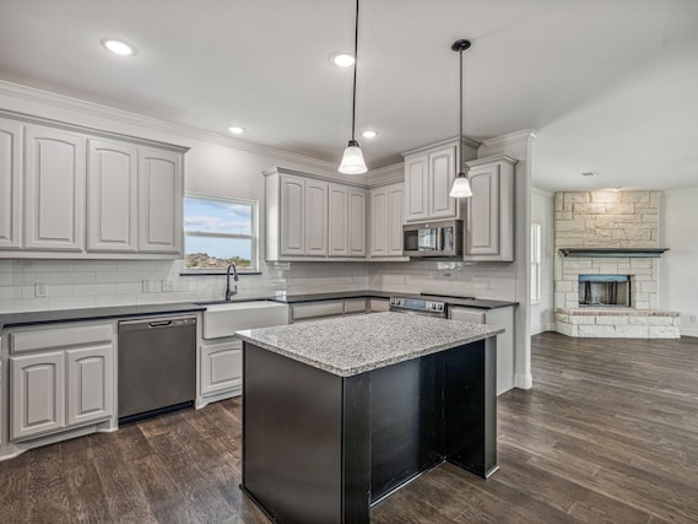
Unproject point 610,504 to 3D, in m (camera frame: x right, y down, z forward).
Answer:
(1.47, 1.36, 2.21)

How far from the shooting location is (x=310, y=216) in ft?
15.4

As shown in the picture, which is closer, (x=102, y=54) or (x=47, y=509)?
(x=47, y=509)

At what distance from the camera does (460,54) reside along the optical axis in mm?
2628

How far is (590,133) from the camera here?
4.15m

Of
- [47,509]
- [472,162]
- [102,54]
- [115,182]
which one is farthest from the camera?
[472,162]

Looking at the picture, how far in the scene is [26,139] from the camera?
2.84m

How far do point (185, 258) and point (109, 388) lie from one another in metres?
1.43

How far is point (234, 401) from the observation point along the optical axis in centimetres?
367

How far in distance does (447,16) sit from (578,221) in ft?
20.7

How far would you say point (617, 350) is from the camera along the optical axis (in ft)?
19.5

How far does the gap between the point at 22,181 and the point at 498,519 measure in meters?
3.82

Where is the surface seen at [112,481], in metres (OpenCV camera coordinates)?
(-1.45, 1.35, 2.37)

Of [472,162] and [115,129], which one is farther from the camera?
[472,162]

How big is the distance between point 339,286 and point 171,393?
2653mm

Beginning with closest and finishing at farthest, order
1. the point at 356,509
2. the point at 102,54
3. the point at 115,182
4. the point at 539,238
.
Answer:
the point at 356,509 → the point at 102,54 → the point at 115,182 → the point at 539,238

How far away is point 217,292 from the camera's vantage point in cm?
418

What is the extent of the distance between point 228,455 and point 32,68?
3.10 m

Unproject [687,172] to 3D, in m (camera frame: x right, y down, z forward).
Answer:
(5.01, -1.33, 5.84)

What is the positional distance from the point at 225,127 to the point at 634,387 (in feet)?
16.8

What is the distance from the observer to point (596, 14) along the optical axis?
221 centimetres

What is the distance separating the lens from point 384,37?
2.43 metres

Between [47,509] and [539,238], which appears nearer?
[47,509]
